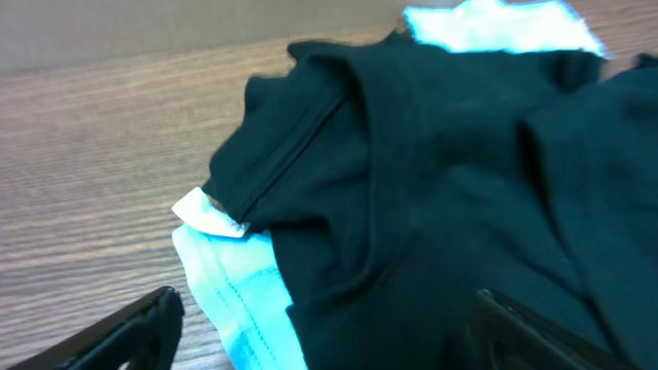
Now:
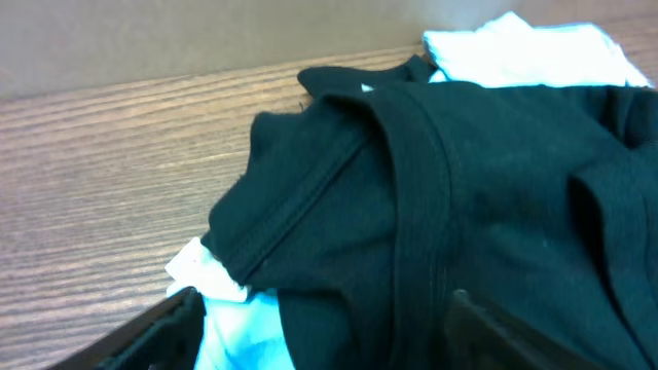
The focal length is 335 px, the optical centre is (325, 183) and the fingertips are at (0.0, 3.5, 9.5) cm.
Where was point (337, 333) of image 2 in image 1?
[323, 256]
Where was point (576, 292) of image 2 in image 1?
[524, 221]
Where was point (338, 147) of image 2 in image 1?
[322, 101]
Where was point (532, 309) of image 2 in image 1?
[486, 235]
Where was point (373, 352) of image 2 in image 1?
[353, 268]
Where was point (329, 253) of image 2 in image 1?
[315, 190]
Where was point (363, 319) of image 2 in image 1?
[344, 241]
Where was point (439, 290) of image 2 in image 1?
[408, 218]
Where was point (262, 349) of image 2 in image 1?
[258, 277]
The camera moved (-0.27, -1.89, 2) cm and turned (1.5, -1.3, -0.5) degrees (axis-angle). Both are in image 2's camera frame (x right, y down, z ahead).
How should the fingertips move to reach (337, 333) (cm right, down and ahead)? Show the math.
In image 1: (323, 256)
Lens distortion: small
Corrected for the turn = (323, 256) rotated by (-1.5, 1.3, 0.5) degrees = (330, 265)
Shift in y = 265 - 333 = -68 px
Pixels from centre = 265 - 183 = 82 px
Depth = (focal length × move down - pixels from centre × move ahead) / shift = (335 × (-1.89) - 82 × 2) / (-68) = (-633.15 - 164) / (-68) = -797.15 / (-68) = 11.7 cm
Right of the camera = (x - centre x) × depth / focal length = (337 - 325) × 11.7 / 335 = 0.4 cm
Down from the camera = (y - centre y) × depth / focal length = (333 - 183) × 11.7 / 335 = 5.2 cm
Offset = (right, down, depth) - fingertips = (0.4, 5.2, 11.7) - (0.0, 3.5, 9.5) = (0.4, 1.7, 2.2) cm
Would closing now pinch that exact spot? no
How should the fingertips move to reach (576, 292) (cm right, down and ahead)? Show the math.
In image 1: (524, 221)
Lens distortion: small
Corrected for the turn = (524, 221) rotated by (-1.5, 1.3, 0.5) degrees = (535, 232)
Shift in y = 232 - 292 = -60 px
Pixels from centre = 232 - 183 = 49 px
Depth = (focal length × move down - pixels from centre × move ahead) / shift = (335 × (-1.89) - 49 × 2) / (-60) = (-633.15 - 98) / (-60) = -731.15 / (-60) = 12.2 cm
Right of the camera ≈ 9.3 cm
Down from the camera ≈ 4.0 cm
Offset = (right, down, depth) - fingertips = (9.3, 4.0, 12.2) - (0.0, 3.5, 9.5) = (9.3, 0.5, 2.7) cm
Would closing now pinch that exact spot? no
